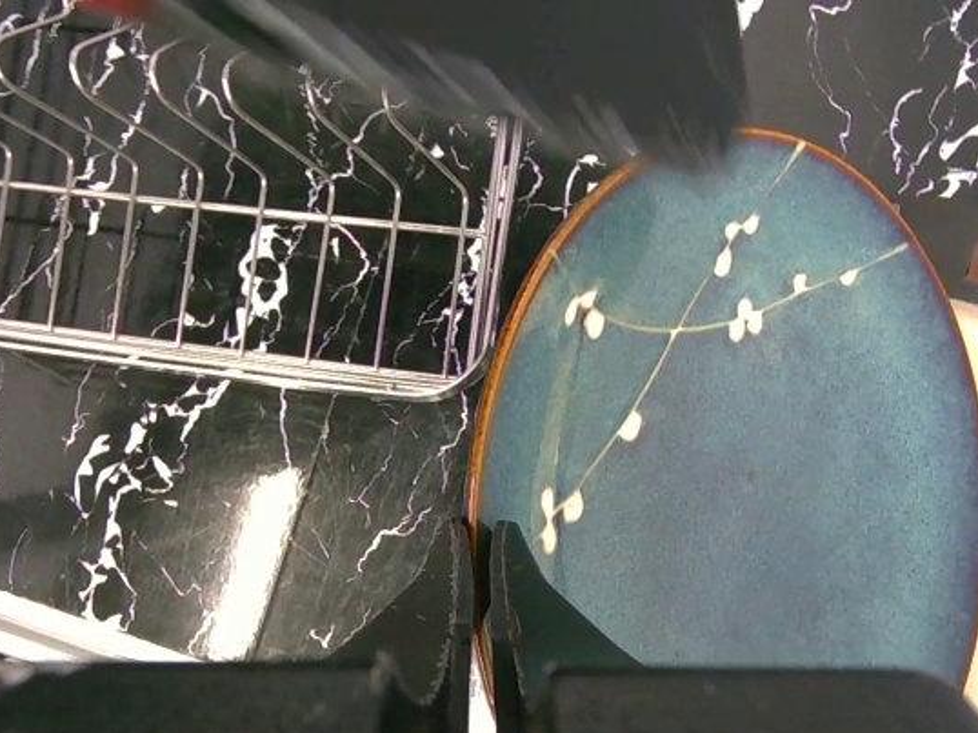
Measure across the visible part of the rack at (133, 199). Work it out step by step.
Physical span ≈ 16.0 cm
Edge pixels: (186, 375), (213, 50)
Span in the image = √((213 − 186)² + (375 − 50)²) = 326 px
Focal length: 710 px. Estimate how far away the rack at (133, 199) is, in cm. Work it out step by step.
Distance from the camera = focal length × physical span / span in the image = 710 × 16.0 / 326 = 34.8 cm
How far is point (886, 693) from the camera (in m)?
0.033
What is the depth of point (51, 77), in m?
0.347
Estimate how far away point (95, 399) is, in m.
0.336
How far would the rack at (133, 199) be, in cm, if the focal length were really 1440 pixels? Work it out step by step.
Distance from the camera = focal length × physical span / span in the image = 1440 × 16.0 / 326 = 70.7 cm
